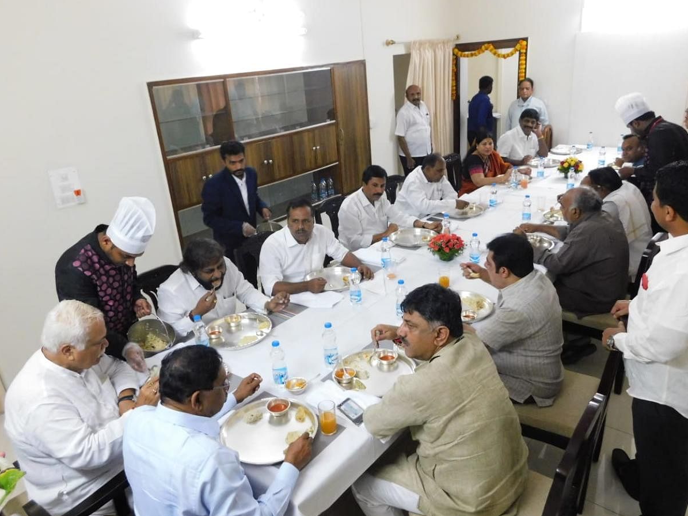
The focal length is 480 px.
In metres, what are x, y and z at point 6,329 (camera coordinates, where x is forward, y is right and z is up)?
(3.70, -2.61, -0.55)

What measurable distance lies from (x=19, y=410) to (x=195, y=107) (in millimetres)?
3687

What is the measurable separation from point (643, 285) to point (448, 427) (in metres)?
1.06

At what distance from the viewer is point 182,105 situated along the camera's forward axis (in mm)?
4698

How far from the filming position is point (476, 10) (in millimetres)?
7618

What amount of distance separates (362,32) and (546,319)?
17.6 ft

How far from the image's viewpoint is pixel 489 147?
5251 millimetres

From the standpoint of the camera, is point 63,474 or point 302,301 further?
point 302,301

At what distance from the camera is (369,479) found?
6.57ft

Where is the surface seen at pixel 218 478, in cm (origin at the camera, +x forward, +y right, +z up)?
(144, -38, -66)

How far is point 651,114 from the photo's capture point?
14.8ft

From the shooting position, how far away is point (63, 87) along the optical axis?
12.3ft

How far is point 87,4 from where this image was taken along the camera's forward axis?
12.4 feet

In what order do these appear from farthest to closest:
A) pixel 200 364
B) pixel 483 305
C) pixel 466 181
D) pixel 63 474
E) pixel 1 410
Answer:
pixel 466 181 → pixel 1 410 → pixel 483 305 → pixel 63 474 → pixel 200 364

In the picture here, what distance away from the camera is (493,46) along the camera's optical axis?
7634 millimetres

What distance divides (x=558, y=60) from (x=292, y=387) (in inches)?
280

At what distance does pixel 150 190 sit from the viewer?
14.7 feet

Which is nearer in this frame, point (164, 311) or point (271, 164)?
point (164, 311)

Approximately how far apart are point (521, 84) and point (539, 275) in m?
5.97

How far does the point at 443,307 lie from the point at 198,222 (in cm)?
398

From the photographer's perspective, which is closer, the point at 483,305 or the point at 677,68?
the point at 483,305

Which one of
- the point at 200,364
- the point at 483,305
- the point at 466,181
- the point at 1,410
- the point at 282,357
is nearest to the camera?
the point at 200,364

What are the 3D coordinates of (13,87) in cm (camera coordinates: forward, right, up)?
(349, -241, 124)
